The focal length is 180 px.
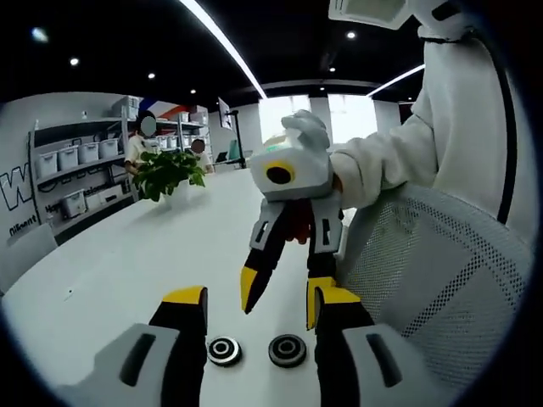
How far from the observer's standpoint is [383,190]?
0.236m

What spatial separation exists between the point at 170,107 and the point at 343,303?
441.4cm

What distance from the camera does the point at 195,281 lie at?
30.9cm

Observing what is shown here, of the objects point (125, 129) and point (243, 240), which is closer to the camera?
point (243, 240)

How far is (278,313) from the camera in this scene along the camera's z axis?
0.753 feet

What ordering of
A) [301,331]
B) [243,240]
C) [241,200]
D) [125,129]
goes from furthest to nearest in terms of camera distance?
1. [125,129]
2. [241,200]
3. [243,240]
4. [301,331]

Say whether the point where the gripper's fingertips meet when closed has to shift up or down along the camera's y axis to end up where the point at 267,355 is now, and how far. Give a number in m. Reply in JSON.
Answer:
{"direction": "down", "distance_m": 0.119}

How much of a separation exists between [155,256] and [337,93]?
5.950m

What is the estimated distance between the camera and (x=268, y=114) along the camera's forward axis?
16.652ft

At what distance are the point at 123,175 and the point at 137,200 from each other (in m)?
0.488

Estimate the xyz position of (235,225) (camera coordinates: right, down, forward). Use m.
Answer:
(-0.101, 0.055, 0.537)

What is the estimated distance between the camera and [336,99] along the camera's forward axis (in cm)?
448.1

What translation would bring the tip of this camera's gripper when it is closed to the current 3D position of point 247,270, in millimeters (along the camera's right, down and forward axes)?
(-26, 7, 65)

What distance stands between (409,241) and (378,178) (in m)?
0.096

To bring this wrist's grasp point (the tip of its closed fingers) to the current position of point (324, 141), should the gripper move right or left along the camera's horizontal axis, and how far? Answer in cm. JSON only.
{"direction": "right", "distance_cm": 5.0}

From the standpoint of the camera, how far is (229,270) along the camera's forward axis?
0.336 metres

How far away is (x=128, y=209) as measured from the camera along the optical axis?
0.941m

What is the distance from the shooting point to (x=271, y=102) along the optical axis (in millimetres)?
4941

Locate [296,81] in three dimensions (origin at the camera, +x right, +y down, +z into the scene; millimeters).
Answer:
(746, -3420, 3989)

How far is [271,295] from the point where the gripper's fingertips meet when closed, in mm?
171

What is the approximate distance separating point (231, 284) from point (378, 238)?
0.842ft

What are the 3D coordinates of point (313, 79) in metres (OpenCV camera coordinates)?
(1.209, -3.496, 3.888)

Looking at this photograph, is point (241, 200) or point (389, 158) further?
point (241, 200)

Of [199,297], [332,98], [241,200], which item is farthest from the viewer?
[332,98]

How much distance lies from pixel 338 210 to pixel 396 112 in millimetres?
6382

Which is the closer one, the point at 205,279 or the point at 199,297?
the point at 199,297

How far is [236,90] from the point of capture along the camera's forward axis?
4280 millimetres
